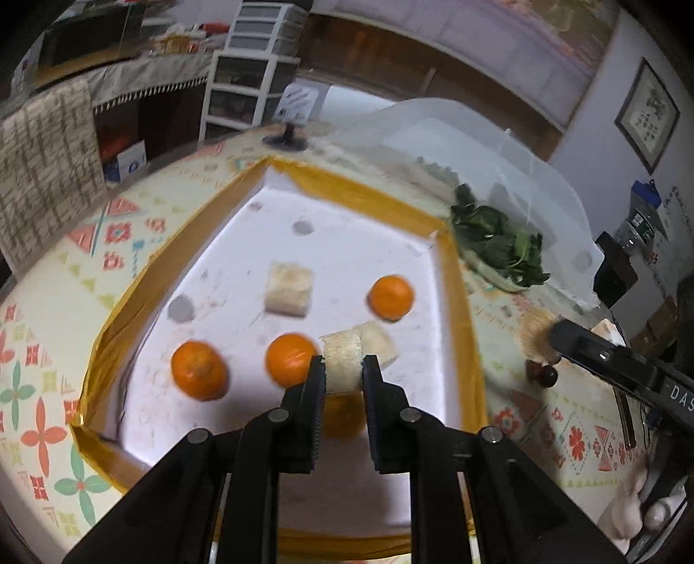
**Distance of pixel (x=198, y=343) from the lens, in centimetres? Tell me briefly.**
Pixel (x=198, y=343) sits about 12.9 cm away.

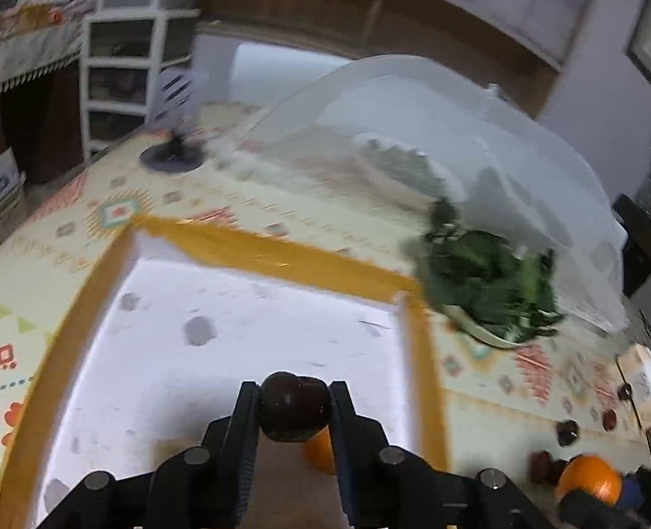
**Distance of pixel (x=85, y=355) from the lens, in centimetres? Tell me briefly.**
Pixel (x=85, y=355) sits about 16.6 cm away.

